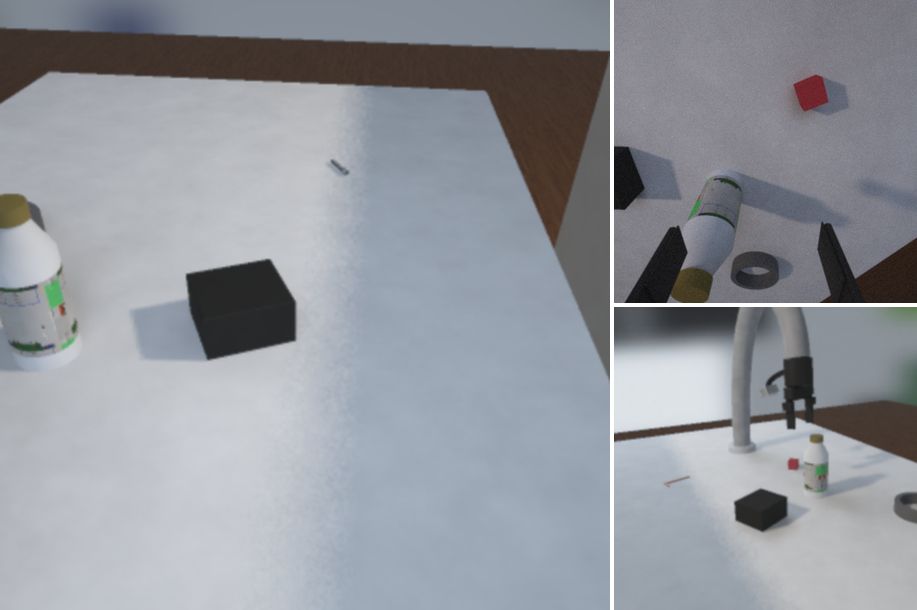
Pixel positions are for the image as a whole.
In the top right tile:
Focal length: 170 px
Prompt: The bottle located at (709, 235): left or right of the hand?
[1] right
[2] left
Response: [2] left

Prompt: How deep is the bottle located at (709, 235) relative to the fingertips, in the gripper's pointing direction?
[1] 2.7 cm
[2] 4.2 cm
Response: [2] 4.2 cm

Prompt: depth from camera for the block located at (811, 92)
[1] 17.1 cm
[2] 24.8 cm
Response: [1] 17.1 cm

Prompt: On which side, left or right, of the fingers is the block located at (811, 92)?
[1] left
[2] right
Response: [2] right

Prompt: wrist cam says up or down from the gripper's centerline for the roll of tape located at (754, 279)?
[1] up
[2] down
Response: [2] down

